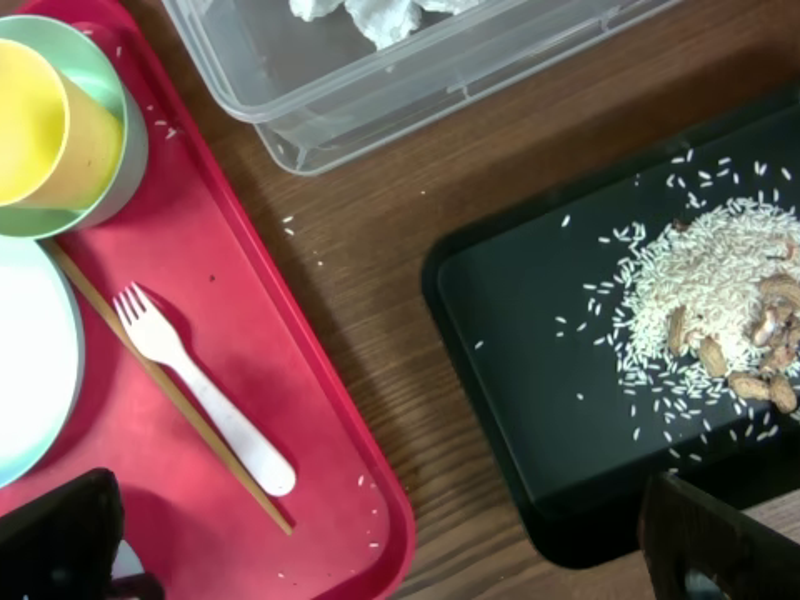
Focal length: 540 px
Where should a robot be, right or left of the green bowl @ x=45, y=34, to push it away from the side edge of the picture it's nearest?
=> left
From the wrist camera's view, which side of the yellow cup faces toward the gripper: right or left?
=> right
